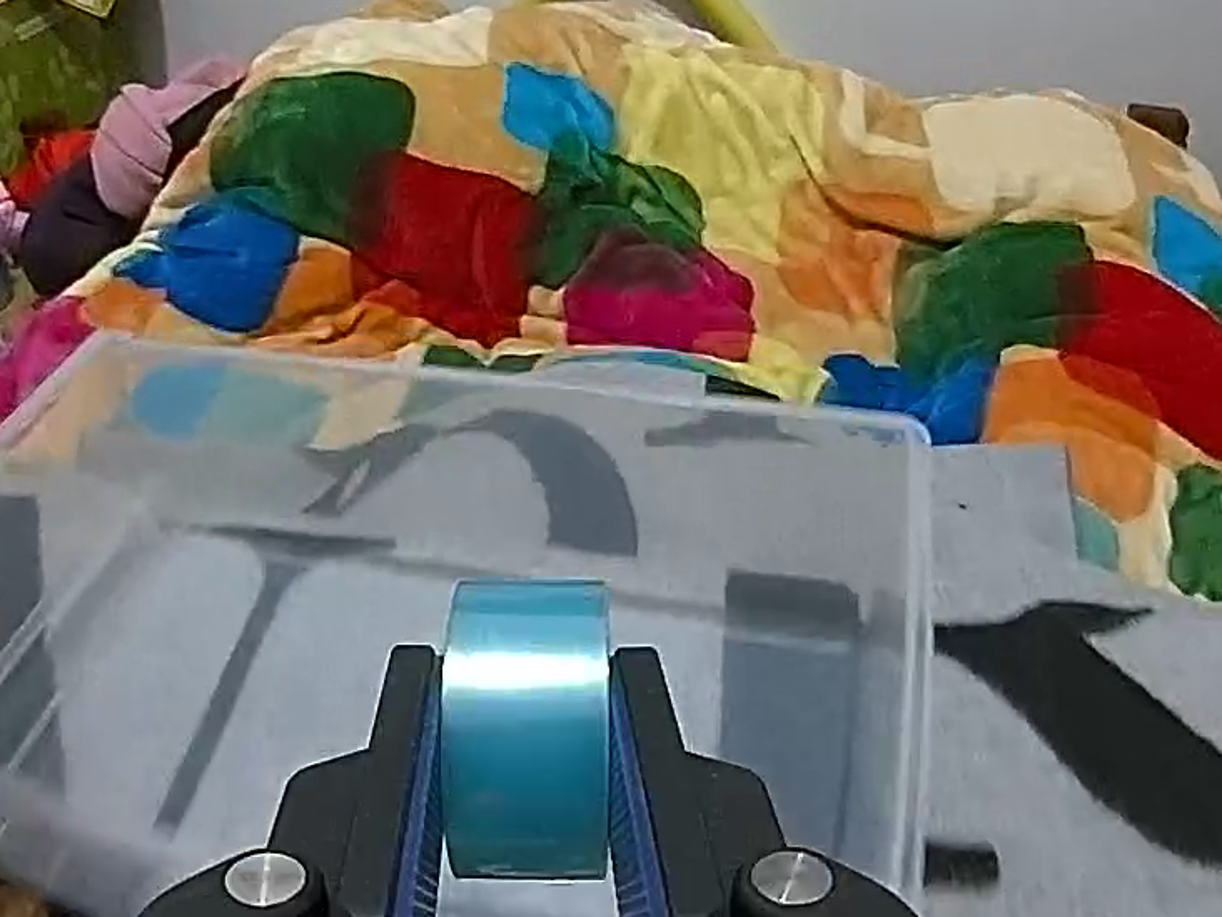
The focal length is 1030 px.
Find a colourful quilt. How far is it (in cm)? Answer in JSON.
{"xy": [526, 182], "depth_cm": 75.0}
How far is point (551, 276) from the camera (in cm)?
75.3
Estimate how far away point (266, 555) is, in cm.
33.3
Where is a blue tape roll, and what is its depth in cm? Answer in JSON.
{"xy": [526, 725], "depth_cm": 10.9}
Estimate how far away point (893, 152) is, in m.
0.744
